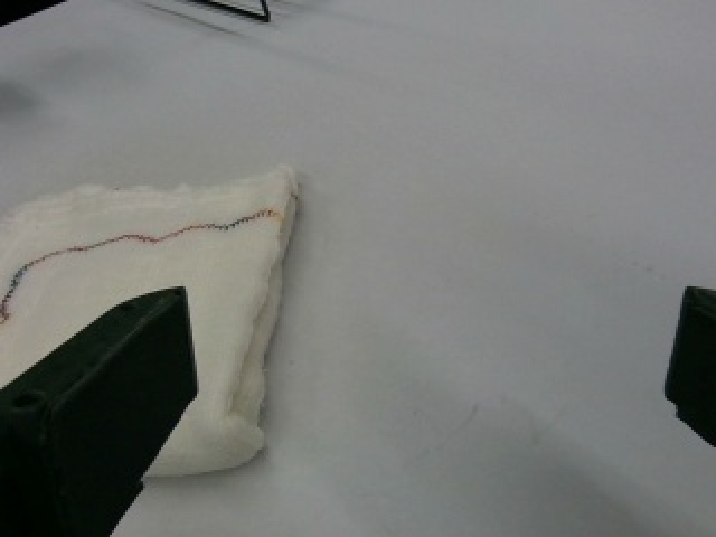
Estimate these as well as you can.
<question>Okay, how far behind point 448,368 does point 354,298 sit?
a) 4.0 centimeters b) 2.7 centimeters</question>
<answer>b) 2.7 centimeters</answer>
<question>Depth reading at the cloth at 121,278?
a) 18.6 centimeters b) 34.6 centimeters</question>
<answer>a) 18.6 centimeters</answer>
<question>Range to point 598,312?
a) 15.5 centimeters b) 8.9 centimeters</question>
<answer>a) 15.5 centimeters</answer>
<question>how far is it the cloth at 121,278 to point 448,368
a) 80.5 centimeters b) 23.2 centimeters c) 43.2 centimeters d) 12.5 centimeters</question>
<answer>d) 12.5 centimeters</answer>
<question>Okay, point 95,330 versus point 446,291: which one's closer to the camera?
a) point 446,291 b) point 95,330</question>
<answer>b) point 95,330</answer>
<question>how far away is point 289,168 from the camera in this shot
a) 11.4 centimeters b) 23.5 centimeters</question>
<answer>b) 23.5 centimeters</answer>
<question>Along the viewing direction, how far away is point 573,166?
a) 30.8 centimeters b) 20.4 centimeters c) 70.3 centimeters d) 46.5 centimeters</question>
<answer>b) 20.4 centimeters</answer>
